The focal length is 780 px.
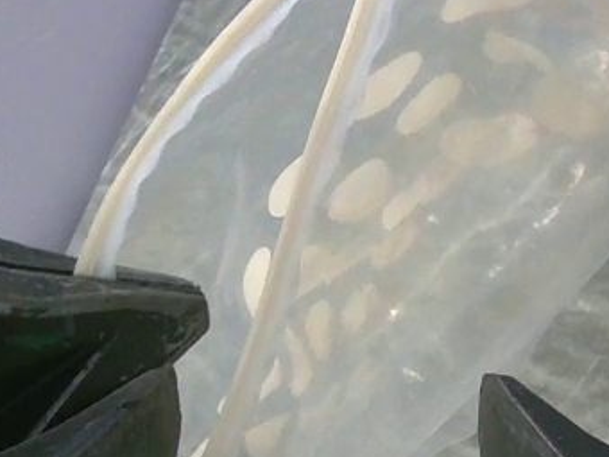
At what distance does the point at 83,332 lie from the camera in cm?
17.4

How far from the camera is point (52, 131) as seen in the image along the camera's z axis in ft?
2.133

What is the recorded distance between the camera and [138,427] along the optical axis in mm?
122

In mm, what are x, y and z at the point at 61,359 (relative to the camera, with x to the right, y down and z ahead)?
(-53, 29, 173)

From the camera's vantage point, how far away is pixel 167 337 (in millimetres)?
202

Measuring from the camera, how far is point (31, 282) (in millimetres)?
161

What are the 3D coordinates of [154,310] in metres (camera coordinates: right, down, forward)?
(-0.036, 0.020, 0.192)

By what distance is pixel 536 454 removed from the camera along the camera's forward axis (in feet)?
0.319

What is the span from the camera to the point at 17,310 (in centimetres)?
14.8

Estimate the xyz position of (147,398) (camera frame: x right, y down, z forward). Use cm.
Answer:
(-2.6, 2.8, 12.8)

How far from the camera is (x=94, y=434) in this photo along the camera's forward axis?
0.348ft

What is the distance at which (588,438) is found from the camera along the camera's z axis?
0.101 m
